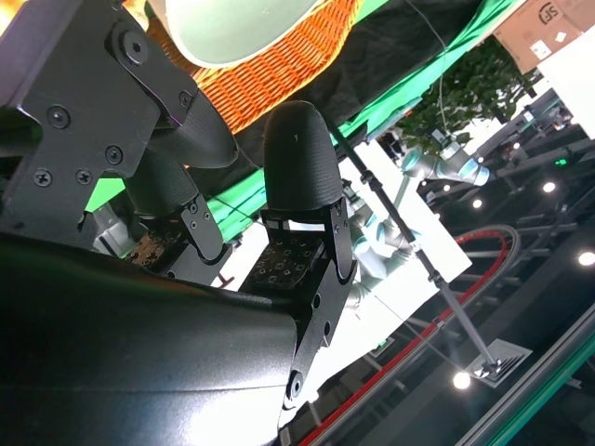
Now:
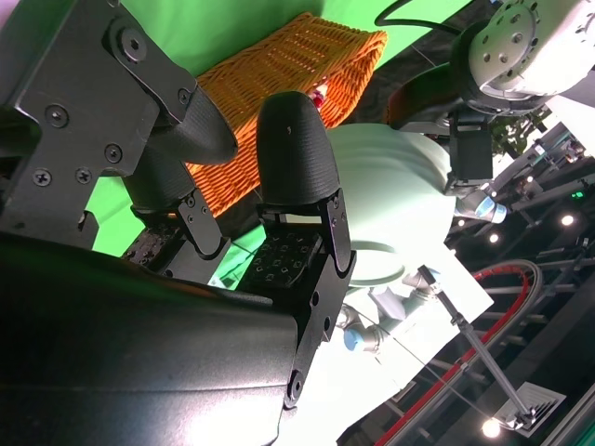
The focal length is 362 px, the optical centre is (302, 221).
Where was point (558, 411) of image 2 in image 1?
[523, 364]
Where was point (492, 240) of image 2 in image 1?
[475, 205]
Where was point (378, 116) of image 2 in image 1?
[367, 71]
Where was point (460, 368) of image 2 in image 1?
[437, 326]
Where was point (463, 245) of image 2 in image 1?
[447, 210]
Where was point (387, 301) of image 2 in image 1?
[369, 260]
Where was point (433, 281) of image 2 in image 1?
[413, 239]
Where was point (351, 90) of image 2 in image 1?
[335, 34]
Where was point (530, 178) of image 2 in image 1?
[516, 145]
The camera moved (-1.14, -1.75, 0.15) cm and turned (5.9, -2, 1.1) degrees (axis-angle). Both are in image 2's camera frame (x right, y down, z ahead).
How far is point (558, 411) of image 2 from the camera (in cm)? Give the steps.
Match in image 1: (523, 364)
Lens distortion: small
Corrected for the turn = (523, 364) rotated by (-5.9, 2, -1.1) degrees = (555, 408)
Shift in x = 555 − 558 = -3 px, too small to triangulate
Depth by eye ≈ 250.4 cm
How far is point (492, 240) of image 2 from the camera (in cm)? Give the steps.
Match in image 1: (475, 205)
Lens distortion: small
Corrected for the turn = (475, 205) rotated by (-5.9, 2, -1.1) degrees = (491, 239)
Shift in x = 491 − 492 = -1 px, too small to triangulate
Depth by eye ≈ 475.6 cm
